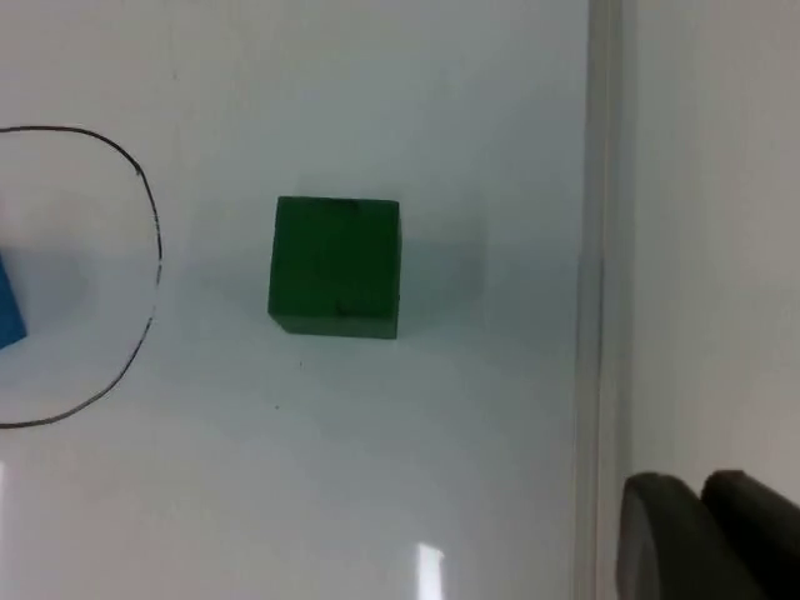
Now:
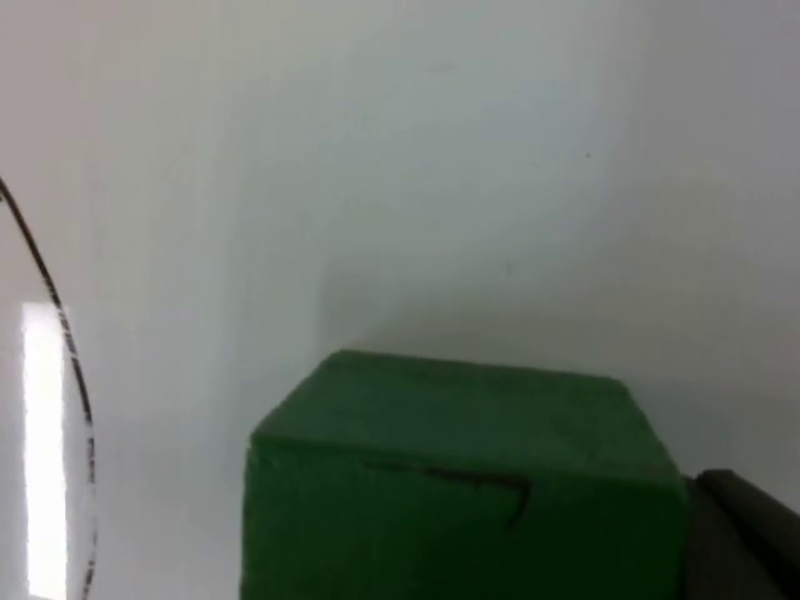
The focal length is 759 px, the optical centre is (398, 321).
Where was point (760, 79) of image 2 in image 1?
[418, 135]
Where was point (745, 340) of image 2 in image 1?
[416, 222]
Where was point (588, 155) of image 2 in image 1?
[361, 158]
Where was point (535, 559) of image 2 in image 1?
[321, 228]
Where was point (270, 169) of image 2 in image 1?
[242, 160]
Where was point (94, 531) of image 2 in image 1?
[146, 308]
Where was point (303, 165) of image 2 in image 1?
[255, 159]
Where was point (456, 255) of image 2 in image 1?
[312, 192]
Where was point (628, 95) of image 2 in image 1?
[374, 138]
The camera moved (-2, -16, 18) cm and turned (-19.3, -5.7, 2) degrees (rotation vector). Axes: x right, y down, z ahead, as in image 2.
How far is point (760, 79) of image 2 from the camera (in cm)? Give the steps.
Same point in image 1: (418, 135)
Lens distortion: small
Without the rotation = (418, 135) rotated by (19.3, 5.7, -2) degrees = (491, -179)
Disparity in x = 491 − 760 = -269 px
Pixels from centre = 491 − 398 = 93 px
Depth = (focal length × move right − pixels from centre × move ahead) ÷ disparity = (759 × (-2) − 93 × 18) ÷ (-269) = (-1518 − 1674) ÷ (-269) = -3192 ÷ (-269) = 11.9 cm
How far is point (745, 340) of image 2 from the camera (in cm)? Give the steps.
Same point in image 1: (416, 222)
Lens distortion: small
Without the rotation = (416, 222) rotated by (19.3, 5.7, -2) degrees = (490, -65)
Disparity in y = -65 − 340 = -405 px
Pixels from centre = -65 − 321 = -386 px
Depth = (focal length × move down − pixels from centre × move ahead) ÷ disparity = (759 × (-16) − (-386) × 18) ÷ (-405) = (-12144 − (-6948)) ÷ (-405) = -5196 ÷ (-405) = 12.8 cm
